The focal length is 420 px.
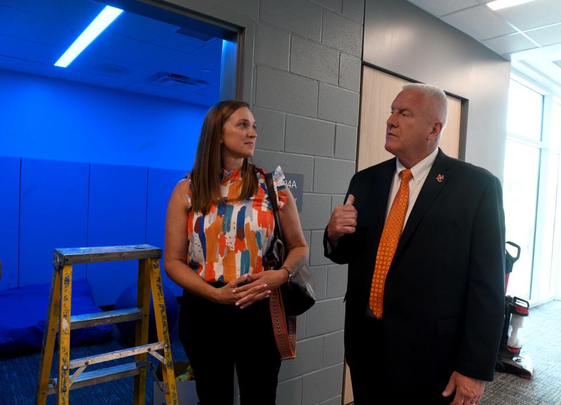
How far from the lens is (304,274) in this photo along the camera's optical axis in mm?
1654

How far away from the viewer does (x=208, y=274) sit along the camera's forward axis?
1.53 meters

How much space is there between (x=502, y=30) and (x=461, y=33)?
1.01 ft

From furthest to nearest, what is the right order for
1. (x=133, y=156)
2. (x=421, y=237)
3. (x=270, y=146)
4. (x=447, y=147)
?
(x=133, y=156) > (x=447, y=147) > (x=270, y=146) > (x=421, y=237)

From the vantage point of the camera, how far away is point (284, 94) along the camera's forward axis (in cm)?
223

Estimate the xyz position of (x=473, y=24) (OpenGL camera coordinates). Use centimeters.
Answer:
(152, 140, -327)

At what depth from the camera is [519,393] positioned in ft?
10.1

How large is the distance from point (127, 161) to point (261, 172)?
15.8ft

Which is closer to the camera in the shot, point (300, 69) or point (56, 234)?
point (300, 69)

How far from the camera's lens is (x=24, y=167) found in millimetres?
4488

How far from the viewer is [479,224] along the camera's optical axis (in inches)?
53.7

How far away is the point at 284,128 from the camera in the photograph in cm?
224

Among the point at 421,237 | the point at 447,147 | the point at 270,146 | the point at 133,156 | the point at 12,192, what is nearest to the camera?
the point at 421,237

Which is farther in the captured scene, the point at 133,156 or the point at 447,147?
the point at 133,156

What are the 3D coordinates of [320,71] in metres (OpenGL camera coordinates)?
(0.23, 0.76, -2.41)

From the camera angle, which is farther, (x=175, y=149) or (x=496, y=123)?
(x=175, y=149)

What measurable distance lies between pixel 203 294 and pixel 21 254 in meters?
3.93

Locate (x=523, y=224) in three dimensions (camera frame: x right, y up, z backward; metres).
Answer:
(3.23, -0.29, -5.53)

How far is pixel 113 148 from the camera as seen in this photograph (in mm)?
5863

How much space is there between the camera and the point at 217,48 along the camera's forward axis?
13.3 ft

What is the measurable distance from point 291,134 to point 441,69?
65.8 inches

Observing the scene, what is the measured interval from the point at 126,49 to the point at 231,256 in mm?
3431

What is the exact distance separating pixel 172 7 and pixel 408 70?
182 centimetres
